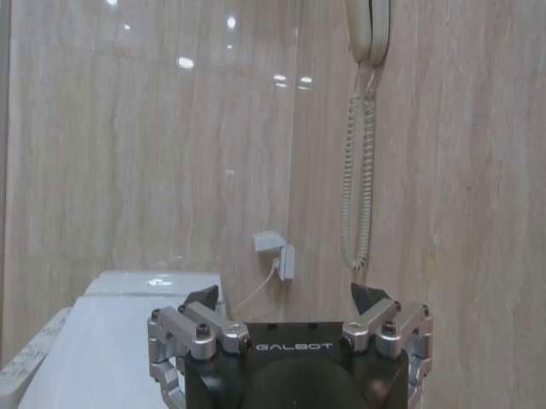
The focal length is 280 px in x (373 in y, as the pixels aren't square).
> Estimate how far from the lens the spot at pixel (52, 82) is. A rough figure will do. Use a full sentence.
Along the camera's viewing axis, the spot at pixel (52, 82) is 96 centimeters out.
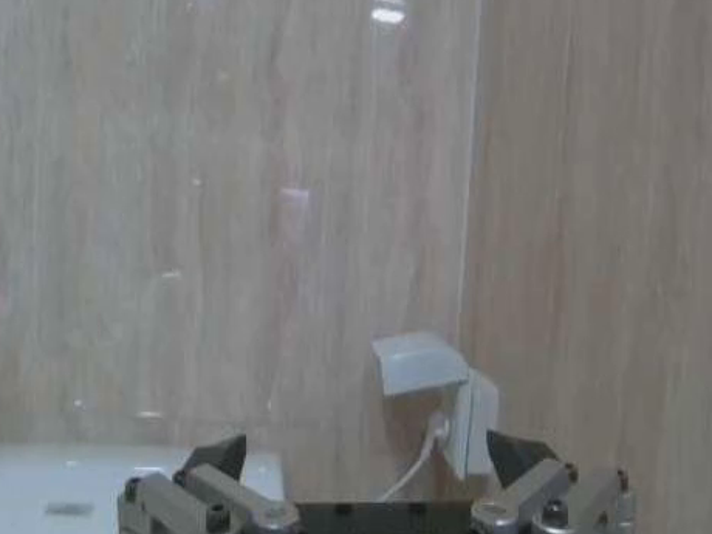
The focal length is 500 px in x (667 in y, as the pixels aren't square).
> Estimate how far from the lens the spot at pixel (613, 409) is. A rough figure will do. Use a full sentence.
Along the camera's viewing axis, the spot at pixel (613, 409) is 43 centimeters out.
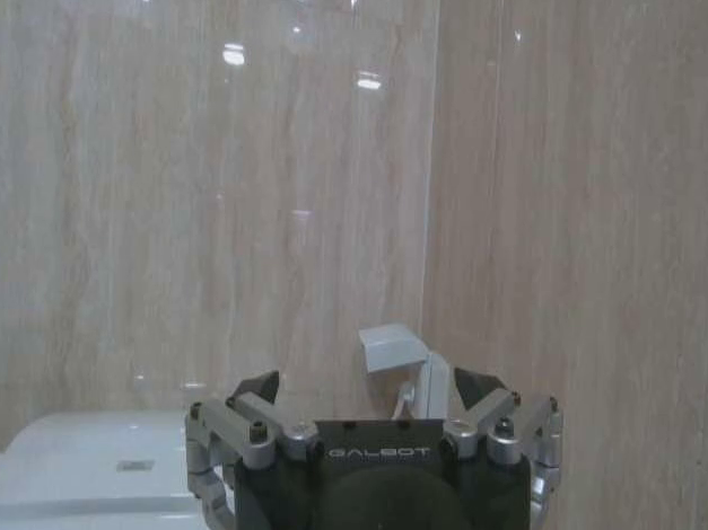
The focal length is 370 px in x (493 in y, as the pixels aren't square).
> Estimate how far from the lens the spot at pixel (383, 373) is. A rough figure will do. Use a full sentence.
Along the camera's viewing axis, the spot at pixel (383, 373) is 68 centimeters out.
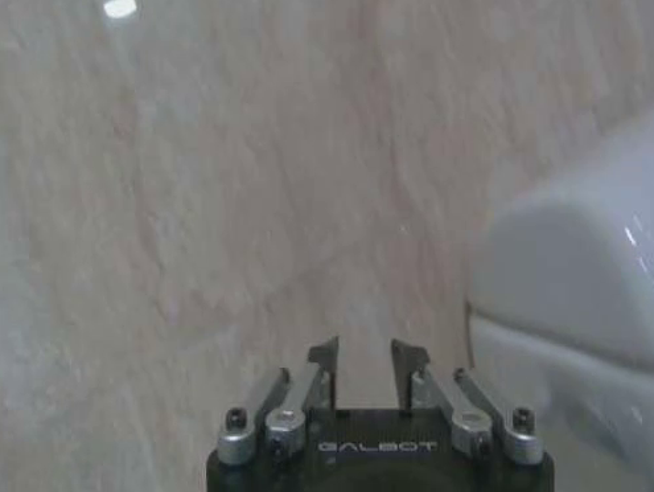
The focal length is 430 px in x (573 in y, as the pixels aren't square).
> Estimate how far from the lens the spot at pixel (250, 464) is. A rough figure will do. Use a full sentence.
Along the camera's viewing axis, the spot at pixel (250, 464) is 12 centimeters out.
